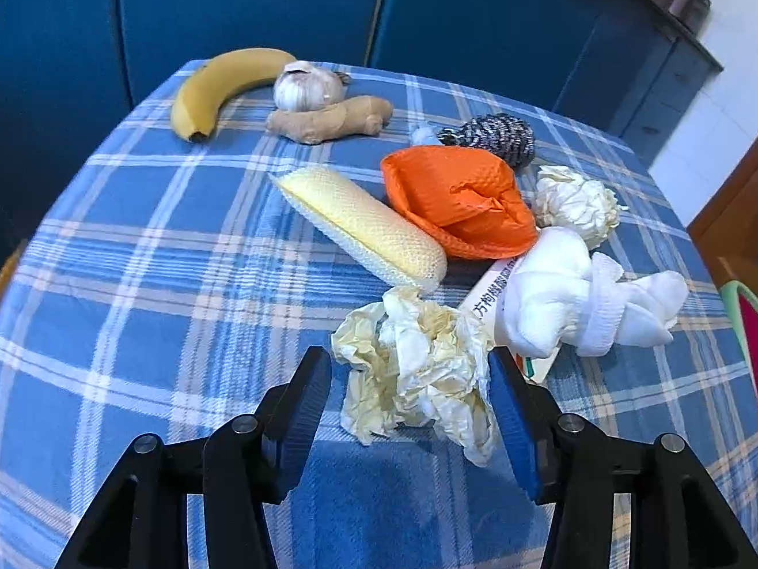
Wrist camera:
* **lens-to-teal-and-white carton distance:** 16 centimeters.
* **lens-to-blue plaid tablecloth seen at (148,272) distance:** 14 centimeters.
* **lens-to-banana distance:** 22 centimeters.
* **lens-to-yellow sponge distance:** 15 centimeters.
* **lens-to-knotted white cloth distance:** 13 centimeters.
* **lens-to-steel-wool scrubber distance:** 23 centimeters.
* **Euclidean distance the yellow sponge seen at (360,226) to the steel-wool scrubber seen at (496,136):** 14 centimeters.
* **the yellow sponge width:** 3 centimeters.
